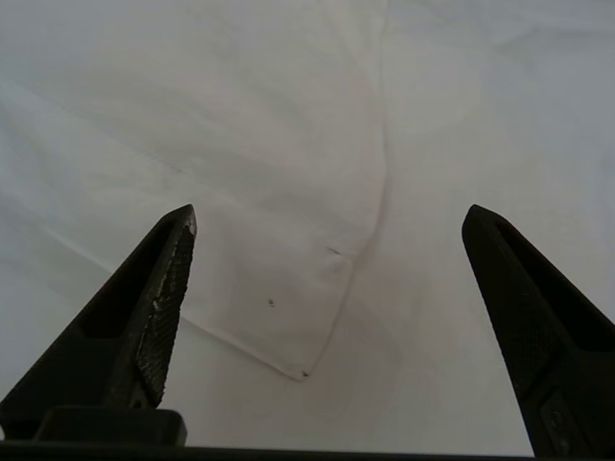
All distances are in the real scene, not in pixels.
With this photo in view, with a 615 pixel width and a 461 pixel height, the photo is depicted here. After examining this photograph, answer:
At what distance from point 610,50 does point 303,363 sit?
243 mm

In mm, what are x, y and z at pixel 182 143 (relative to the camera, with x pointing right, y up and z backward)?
(-47, 32, -152)

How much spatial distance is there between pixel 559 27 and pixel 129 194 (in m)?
0.251

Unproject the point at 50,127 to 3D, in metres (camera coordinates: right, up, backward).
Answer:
(-0.092, 0.037, -0.145)

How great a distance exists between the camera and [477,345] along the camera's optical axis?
15.8 centimetres

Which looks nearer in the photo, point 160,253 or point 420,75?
point 160,253

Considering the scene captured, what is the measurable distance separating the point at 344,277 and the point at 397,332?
28 mm

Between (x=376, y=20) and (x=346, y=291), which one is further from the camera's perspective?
(x=376, y=20)

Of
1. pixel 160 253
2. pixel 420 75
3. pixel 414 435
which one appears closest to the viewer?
pixel 160 253

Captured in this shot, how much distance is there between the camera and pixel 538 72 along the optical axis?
22.6 centimetres

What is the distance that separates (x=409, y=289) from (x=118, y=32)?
0.147 meters

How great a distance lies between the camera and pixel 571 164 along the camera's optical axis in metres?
0.200

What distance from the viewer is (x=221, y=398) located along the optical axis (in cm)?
14.2

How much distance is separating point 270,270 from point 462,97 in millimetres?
137

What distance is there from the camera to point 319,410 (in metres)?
0.144

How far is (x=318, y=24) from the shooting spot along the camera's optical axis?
18.4 cm

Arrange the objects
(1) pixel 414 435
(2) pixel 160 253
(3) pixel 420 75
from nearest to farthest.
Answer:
(2) pixel 160 253, (1) pixel 414 435, (3) pixel 420 75

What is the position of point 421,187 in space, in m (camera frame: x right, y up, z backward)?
(0.050, 0.019, -0.187)

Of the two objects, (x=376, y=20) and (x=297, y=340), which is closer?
(x=297, y=340)

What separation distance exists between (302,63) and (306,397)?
0.129 m

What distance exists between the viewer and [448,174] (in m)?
0.192

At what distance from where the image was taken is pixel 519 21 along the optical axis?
0.243 metres

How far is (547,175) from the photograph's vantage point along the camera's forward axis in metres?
0.196
